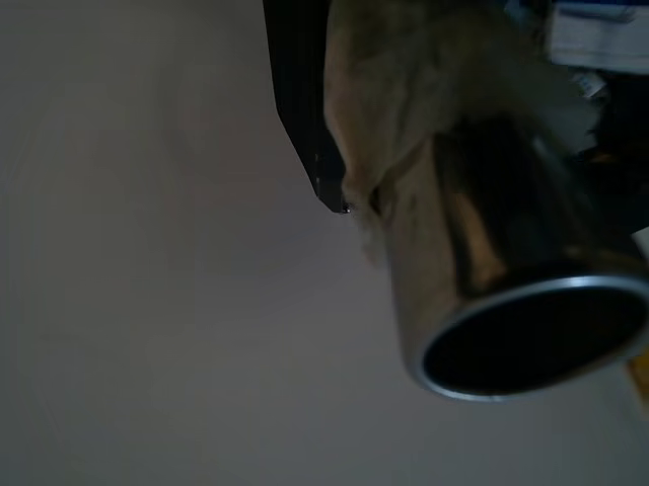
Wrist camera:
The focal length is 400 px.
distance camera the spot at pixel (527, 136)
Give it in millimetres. 52 millimeters
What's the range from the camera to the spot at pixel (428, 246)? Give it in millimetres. 51 millimeters
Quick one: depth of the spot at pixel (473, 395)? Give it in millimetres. 62 millimeters
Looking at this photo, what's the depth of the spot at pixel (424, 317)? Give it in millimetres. 50 millimeters
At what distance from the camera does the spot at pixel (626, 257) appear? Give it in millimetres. 48 millimeters
